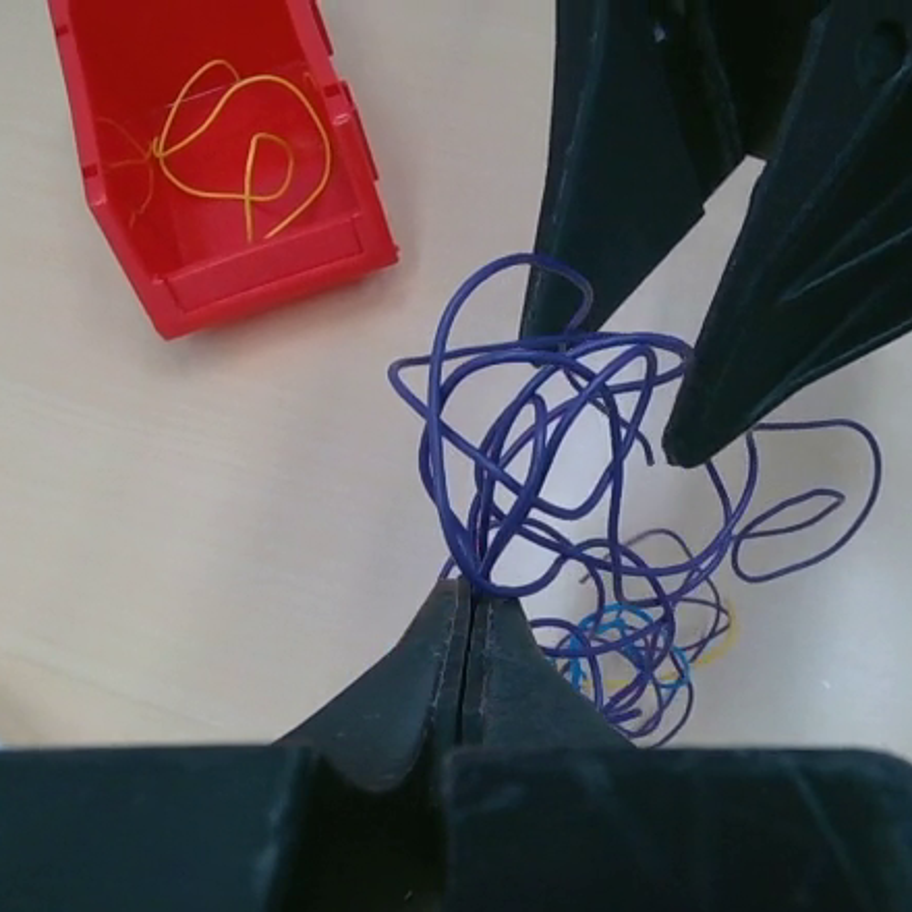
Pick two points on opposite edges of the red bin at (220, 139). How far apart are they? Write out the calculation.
Actual size: about 12.2 cm
Edge pixels: (83, 177), (352, 99)
Size in pixels = sqrt((352 - 83)^2 + (177 - 99)^2) = 280 px
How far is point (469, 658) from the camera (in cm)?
10.5
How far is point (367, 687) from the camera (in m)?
0.095
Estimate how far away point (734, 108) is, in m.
0.183
